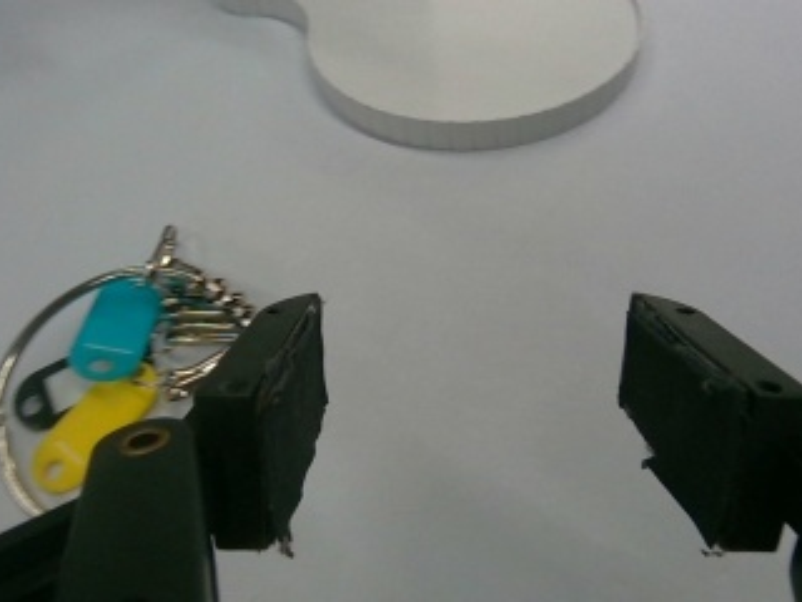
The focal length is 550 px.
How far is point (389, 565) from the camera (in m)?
0.154
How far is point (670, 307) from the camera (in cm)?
9.3
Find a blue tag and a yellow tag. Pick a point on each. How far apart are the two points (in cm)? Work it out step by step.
Blue tag: pixel (114, 339), depth ~ 18.3 cm
Yellow tag: pixel (116, 402), depth ~ 17.9 cm
Gap across the image ~ 2.1 cm
Depth gap = 18.3 - 17.9 = 0.4 cm
Distance = sqrt(gap across the image**2 + depth gap**2) = sqrt(2.1**2 + 0.4**2) = 2.1 cm
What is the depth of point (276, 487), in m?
0.072
